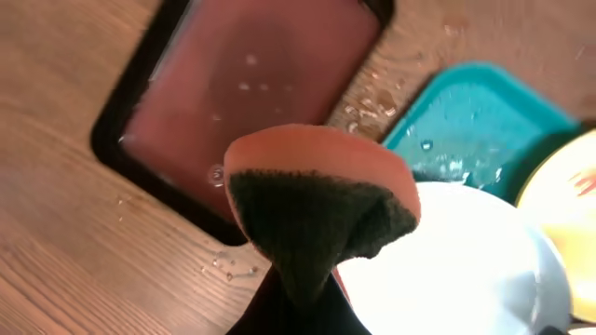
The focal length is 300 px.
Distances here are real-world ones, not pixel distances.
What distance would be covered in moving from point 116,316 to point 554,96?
519 mm

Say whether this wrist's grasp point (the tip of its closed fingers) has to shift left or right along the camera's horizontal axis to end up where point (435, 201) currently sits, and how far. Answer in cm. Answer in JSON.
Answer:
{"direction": "right", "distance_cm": 11.3}

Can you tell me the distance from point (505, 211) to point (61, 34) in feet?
1.515

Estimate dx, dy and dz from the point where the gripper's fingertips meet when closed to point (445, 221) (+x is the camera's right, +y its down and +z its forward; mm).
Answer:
(124, 11, 157)

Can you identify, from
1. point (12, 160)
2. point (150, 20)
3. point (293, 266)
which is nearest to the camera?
point (293, 266)

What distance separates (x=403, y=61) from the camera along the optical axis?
0.293 meters

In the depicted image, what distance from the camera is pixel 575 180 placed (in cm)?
27.6

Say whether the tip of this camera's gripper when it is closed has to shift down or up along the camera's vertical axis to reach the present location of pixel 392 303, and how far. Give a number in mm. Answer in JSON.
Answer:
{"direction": "down", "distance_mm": 91}

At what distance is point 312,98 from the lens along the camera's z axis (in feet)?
0.986

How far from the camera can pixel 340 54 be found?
0.294m

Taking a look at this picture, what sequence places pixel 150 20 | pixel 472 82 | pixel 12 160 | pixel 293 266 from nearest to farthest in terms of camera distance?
pixel 293 266 → pixel 472 82 → pixel 150 20 → pixel 12 160

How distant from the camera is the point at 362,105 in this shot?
30.1 centimetres

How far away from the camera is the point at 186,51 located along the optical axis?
1.006 feet

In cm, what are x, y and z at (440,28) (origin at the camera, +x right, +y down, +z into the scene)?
(13.5, -13.4, 28.8)

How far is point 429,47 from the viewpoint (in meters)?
0.290

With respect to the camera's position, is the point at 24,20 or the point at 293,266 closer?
the point at 293,266

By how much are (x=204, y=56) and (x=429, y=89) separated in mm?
224

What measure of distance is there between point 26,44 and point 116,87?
148 millimetres

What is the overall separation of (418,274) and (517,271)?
0.077 meters

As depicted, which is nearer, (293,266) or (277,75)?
(293,266)

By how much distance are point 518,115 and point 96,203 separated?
1.472ft

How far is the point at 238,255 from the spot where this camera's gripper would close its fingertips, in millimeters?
248

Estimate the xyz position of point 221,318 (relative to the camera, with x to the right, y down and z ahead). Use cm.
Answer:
(-8.7, 16.8, 33.6)

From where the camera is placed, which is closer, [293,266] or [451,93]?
[293,266]

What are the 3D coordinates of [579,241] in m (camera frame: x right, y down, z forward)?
(0.270, 0.070, 0.288)

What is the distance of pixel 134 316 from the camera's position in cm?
34.6

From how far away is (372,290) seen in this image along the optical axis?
10.94 inches
